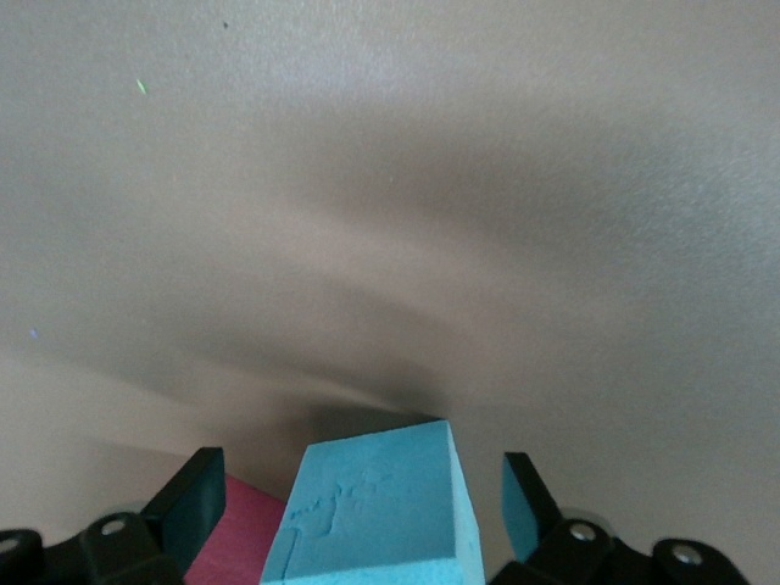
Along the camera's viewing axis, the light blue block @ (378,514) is 150mm out.
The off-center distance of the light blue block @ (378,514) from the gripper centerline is 5mm right.
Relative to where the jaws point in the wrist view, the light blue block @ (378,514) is 6mm down.
